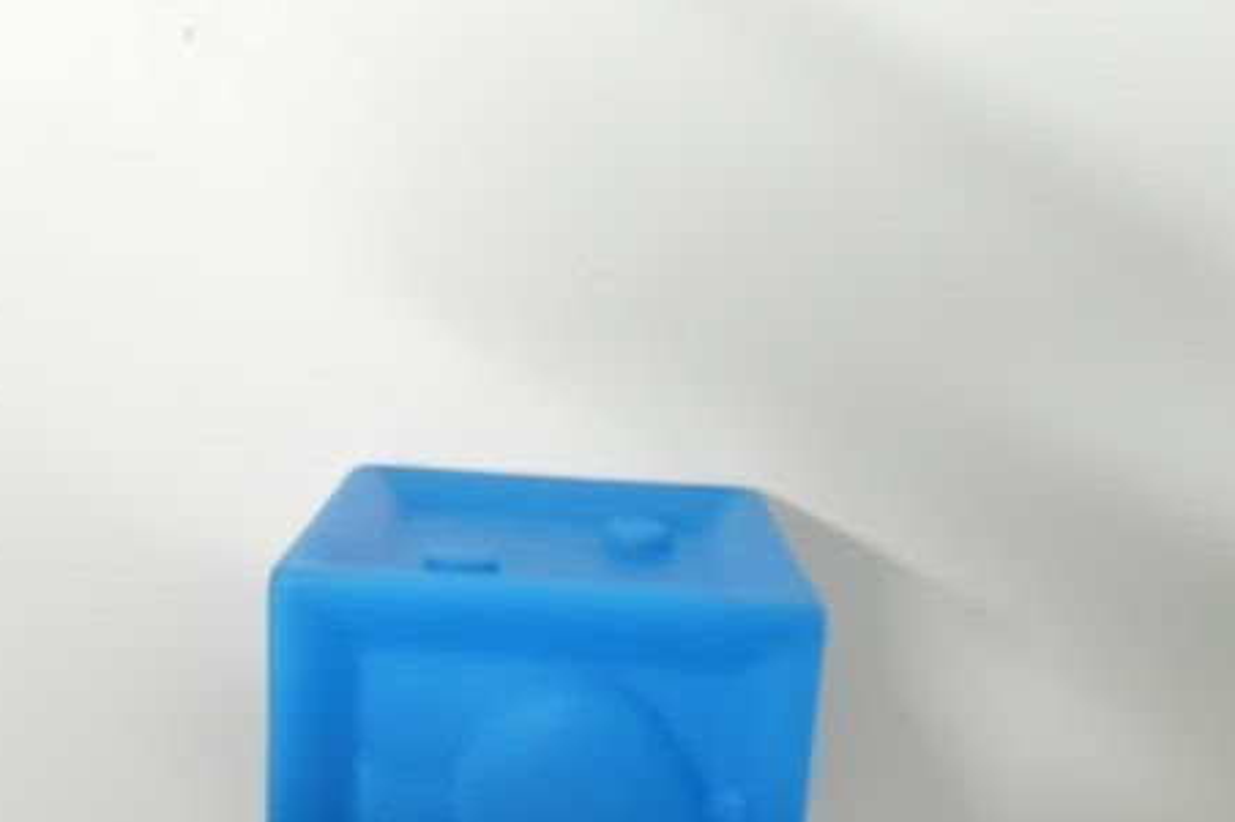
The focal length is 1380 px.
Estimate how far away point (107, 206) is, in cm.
17.3
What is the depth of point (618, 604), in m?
0.135
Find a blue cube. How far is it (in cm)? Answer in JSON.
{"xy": [545, 684], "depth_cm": 13.7}
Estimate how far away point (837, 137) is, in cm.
17.1
